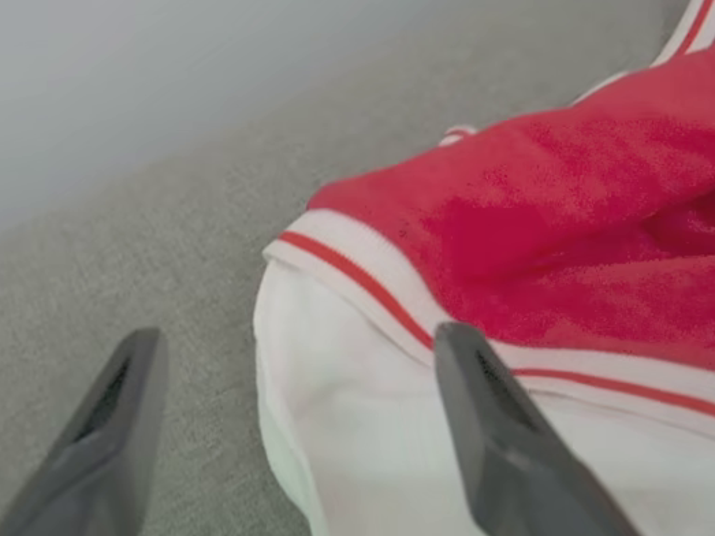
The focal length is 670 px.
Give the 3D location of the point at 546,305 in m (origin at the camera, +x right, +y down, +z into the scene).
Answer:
(0.053, 0.011, 0.193)

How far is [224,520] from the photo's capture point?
0.546 ft

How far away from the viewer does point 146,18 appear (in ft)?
1.182

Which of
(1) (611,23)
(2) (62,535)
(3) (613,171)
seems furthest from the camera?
(1) (611,23)

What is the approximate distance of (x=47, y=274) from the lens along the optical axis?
8.46 inches

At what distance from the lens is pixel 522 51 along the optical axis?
10.62 inches

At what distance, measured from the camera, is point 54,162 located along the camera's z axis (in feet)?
1.262

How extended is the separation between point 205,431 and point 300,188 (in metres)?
0.092

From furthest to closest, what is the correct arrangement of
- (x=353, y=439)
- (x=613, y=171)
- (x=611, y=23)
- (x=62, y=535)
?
(x=611, y=23) → (x=613, y=171) → (x=353, y=439) → (x=62, y=535)

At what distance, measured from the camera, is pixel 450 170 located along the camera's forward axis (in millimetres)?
184

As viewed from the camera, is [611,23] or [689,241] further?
[611,23]

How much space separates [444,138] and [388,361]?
0.105 m

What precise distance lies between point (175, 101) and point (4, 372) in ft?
0.828

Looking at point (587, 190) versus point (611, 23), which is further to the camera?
point (611, 23)

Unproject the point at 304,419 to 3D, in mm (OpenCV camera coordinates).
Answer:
(-13, 37, 162)

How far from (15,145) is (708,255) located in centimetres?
34.2

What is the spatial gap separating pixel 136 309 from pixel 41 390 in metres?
0.036

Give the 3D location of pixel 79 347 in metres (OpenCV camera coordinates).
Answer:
(-0.084, 0.024, 0.198)

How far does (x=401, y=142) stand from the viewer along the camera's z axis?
0.243m

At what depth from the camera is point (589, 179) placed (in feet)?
0.621

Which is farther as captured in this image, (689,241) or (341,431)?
(689,241)

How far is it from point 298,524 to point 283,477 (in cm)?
1.3

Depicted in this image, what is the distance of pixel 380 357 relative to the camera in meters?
0.165
